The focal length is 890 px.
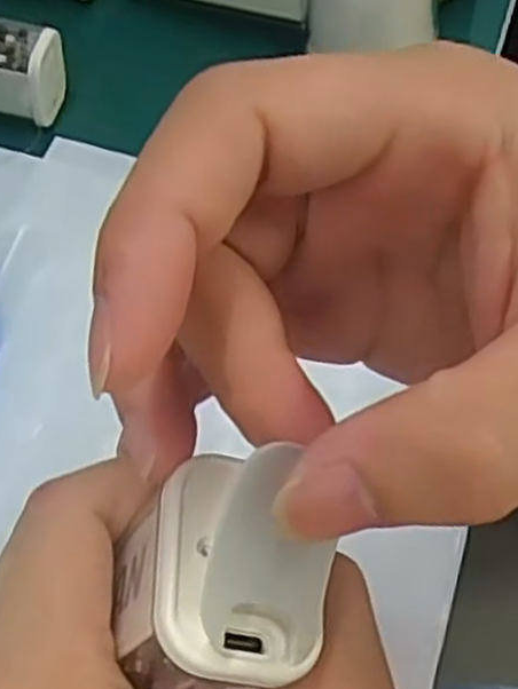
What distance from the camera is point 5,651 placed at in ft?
0.497

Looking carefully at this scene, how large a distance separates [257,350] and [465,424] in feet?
0.119

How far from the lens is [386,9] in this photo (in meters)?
0.402

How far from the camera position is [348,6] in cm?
40.2

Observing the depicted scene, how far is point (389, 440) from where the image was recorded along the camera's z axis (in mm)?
133

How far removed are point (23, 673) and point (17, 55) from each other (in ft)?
1.032

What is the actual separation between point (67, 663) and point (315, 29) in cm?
34.2

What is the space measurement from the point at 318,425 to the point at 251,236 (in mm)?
33

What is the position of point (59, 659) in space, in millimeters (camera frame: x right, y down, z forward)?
(-35, 55, 150)

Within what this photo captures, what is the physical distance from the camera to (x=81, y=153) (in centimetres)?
40.6

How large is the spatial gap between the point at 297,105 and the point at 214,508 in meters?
0.068

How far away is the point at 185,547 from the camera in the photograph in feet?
0.489

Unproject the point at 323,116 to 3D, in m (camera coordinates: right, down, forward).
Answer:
(0.009, -0.033, 0.135)

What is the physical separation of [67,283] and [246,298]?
0.225 m

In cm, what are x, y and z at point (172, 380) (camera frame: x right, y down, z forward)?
(-1.6, 0.7, 15.9)

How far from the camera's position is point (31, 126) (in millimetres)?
414

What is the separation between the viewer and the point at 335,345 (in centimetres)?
19.6

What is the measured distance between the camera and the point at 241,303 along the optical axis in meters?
0.150
